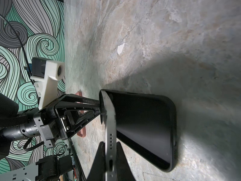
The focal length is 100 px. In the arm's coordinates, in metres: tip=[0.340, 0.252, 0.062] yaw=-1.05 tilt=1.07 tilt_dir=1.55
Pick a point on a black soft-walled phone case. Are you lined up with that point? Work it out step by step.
Black soft-walled phone case: pixel (170, 133)
Going straight down, the gripper lands at: (146, 133)
Offset right in the picture ≈ 0.030 m
Offset up in the picture ≈ 0.010 m
Picture right, in the arm's axes = (cos(yaw), sin(yaw)) = (cos(-1.05), sin(-1.05)) = (0.498, -0.867)
Picture up, in the arm's axes = (-sin(yaw), cos(yaw)) = (0.867, 0.498)
Move = offset right × picture right + offset up × picture up = 0.030 × (0.498, -0.867) + 0.010 × (0.867, 0.498) = (0.024, -0.021) m
Goal = tip + move = (0.340, 0.252) + (0.024, -0.021) = (0.364, 0.231) m
Length of the move = √(0.024² + (-0.021)²) = 0.032 m
Lined up (within 0.02 m)? 0.032 ≥ 0.02, so no
